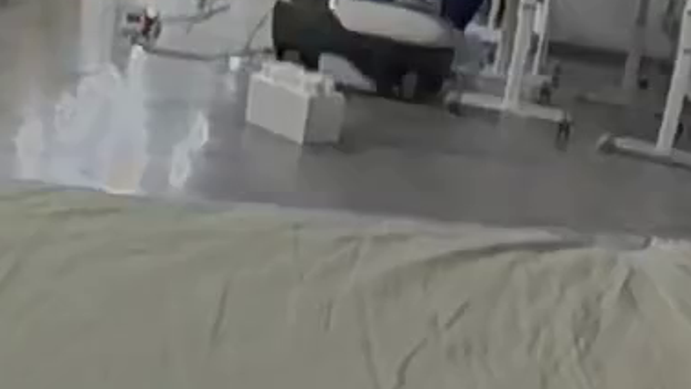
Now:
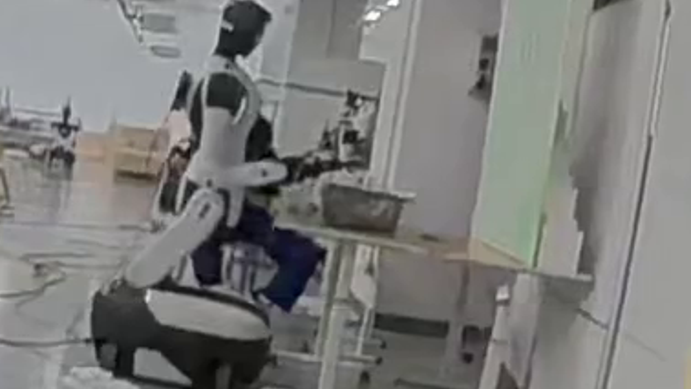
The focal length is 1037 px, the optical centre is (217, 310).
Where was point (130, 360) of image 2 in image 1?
[316, 64]
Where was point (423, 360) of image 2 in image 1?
[600, 83]
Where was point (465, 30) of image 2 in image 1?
out of view
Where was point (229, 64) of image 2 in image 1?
out of view
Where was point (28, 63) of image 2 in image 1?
out of view
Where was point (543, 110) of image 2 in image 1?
out of view
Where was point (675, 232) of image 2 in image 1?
out of view
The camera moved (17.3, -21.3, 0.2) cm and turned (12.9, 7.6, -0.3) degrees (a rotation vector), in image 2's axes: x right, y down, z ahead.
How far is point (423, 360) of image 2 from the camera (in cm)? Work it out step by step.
Same point in image 1: (600, 83)
Lens distortion: too large to triangulate
Depth by eye ~ 518.0 cm
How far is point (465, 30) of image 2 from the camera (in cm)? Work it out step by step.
Same point in image 1: out of view, so can't triangulate
Depth by eye ~ 569.6 cm
